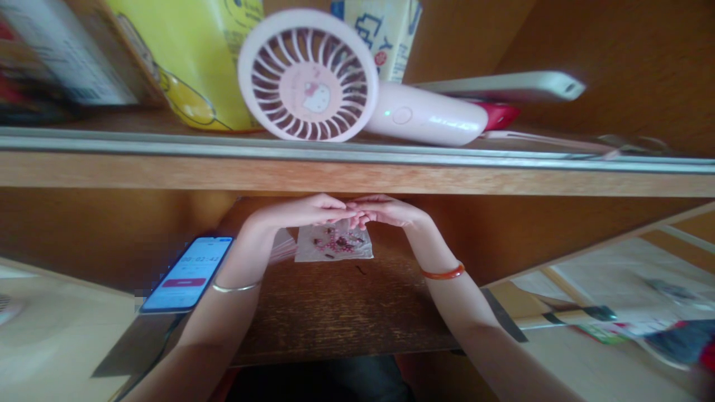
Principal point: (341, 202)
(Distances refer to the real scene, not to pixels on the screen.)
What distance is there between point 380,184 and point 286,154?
0.055 m

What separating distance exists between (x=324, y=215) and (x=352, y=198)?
0.237 feet

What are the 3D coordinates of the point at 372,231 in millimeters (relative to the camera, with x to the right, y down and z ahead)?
(79, 100, 461)

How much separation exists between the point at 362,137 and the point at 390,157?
48mm

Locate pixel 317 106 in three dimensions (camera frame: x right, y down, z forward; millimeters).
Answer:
(-12, -62, 87)

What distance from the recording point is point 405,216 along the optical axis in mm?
265

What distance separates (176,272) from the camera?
11.66 inches

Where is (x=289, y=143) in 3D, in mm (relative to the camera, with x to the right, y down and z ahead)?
(-28, -43, 97)

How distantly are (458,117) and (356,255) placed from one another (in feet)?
1.206

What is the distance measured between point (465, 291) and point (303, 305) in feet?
0.834

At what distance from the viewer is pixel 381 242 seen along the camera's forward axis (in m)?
0.430

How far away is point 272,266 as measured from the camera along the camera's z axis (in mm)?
358

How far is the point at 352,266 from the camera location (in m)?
0.372

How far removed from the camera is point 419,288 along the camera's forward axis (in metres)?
0.338

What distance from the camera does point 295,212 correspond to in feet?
0.718

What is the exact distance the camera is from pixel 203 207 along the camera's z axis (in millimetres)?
384

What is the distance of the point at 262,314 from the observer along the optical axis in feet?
0.946

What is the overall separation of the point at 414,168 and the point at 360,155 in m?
0.030
